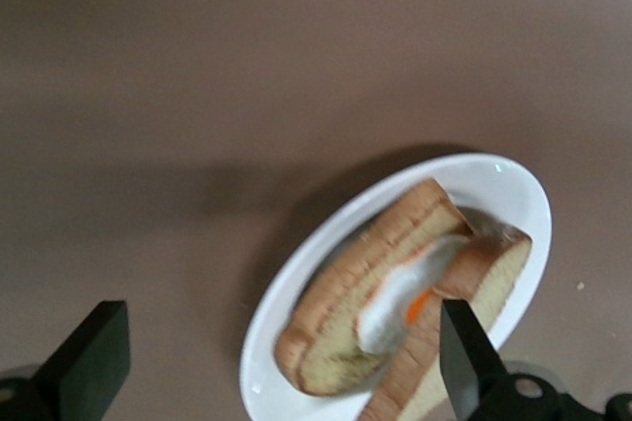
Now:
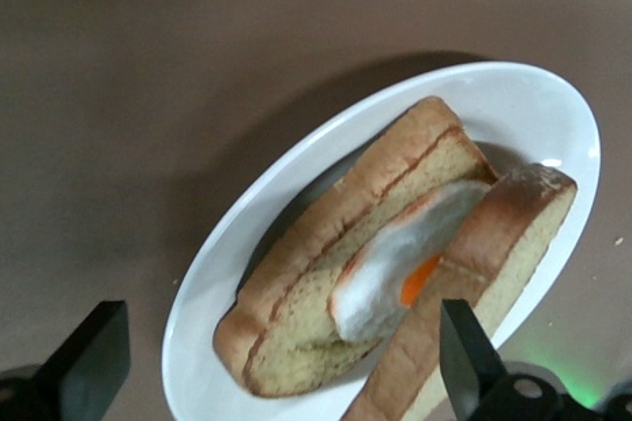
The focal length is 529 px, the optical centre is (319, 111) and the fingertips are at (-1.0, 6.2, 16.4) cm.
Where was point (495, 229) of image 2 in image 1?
[470, 268]
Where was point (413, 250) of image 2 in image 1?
[415, 283]
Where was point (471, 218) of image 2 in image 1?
[455, 261]
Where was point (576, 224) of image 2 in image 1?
[537, 269]
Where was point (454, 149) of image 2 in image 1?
[443, 213]
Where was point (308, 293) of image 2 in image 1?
[341, 313]
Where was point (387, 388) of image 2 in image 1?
[397, 382]
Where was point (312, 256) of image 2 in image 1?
[346, 286]
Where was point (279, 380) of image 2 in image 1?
[318, 381]
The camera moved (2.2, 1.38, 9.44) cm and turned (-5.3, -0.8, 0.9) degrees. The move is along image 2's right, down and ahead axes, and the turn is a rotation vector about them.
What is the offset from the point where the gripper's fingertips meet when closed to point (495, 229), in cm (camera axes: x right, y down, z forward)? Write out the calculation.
Same point in image 1: (470, 268)
Lens distortion: small
Corrected for the turn = (470, 268) rotated by (5.3, 0.8, -0.9) degrees = (477, 214)
Parallax in x = 477 - 495 = -18 px
Pixels from centre = 477 - 319 = 158 px
Depth = (focal length * move right - pixels from centre * move ahead) / parallax = (529 * 2.2 - 158 * 9.44) / (-18) = (1163.8 - 1491.52) / (-18) = -327.72 / (-18) = 18.2 cm
Right of the camera = (x - centre x) * depth / focal length = (495 - 319) * 18.2 / 529 = 6.1 cm
Down from the camera = (y - centre y) * depth / focal length = (229 - 111) * 18.2 / 529 = 4.1 cm
From the fingertips = (right, down, depth) - fingertips = (6.1, 4.1, 18.2) - (-1.0, 6.2, 16.4) = (7.1, -2.1, 1.8) cm
Would closing now pinch that exact spot? no
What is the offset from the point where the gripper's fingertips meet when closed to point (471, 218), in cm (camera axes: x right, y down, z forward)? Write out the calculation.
Same point in image 1: (455, 261)
Lens distortion: small
Corrected for the turn = (455, 261) rotated by (5.3, 0.8, -0.9) degrees = (462, 208)
Parallax in y = 208 - 218 = -10 px
Pixels from centre = 208 - 111 = 97 px
Depth = (focal length * move down - pixels from centre * move ahead) / parallax = (529 * 1.38 - 97 * 9.44) / (-10) = (730.02 - 915.68) / (-10) = -185.66 / (-10) = 18.6 cm
Right of the camera = (x - centre x) * depth / focal length = (471 - 319) * 18.6 / 529 = 5.3 cm
Down from the camera = (y - centre y) * depth / focal length = (218 - 111) * 18.6 / 529 = 3.8 cm
From the fingertips = (right, down, depth) - fingertips = (5.3, 3.8, 18.6) - (-1.0, 6.2, 16.4) = (6.3, -2.4, 2.2) cm
Would closing now pinch that exact spot? no
